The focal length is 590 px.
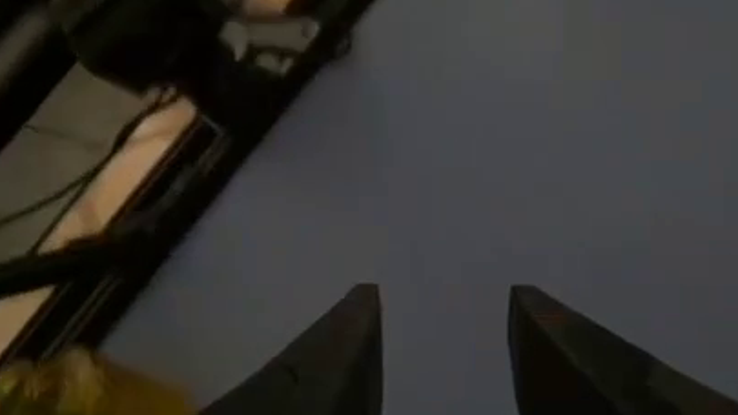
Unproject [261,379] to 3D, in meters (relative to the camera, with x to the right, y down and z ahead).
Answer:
(-0.012, 0.020, 0.069)

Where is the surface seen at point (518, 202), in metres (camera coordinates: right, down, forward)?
(0.081, -0.003, 0.318)

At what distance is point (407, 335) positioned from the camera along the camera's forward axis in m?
0.32

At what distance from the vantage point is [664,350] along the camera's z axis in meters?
0.24

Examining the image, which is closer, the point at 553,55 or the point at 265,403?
the point at 265,403

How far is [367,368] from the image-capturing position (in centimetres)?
8.2

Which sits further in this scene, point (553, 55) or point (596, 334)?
point (553, 55)

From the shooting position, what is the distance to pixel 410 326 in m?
0.32

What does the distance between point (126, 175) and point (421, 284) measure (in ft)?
1.12

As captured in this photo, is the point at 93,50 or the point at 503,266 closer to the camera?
the point at 503,266

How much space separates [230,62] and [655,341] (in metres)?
0.35

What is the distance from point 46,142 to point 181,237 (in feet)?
1.14

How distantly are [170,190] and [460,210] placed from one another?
25.5cm

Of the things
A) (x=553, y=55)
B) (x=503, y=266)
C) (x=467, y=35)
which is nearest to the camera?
(x=503, y=266)

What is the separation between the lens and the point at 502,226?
1.038 ft

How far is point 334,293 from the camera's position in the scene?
359 millimetres

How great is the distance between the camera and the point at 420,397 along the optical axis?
295 millimetres

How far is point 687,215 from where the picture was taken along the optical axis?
0.866 ft

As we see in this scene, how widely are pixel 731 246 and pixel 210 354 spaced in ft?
1.01

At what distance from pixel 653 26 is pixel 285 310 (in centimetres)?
27.4

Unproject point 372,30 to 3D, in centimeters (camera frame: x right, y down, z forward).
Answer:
(0.3, -14.0, 46.6)

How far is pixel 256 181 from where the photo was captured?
0.46m

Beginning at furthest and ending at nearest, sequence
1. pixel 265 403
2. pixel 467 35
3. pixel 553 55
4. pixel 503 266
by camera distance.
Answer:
pixel 467 35 > pixel 553 55 > pixel 503 266 > pixel 265 403
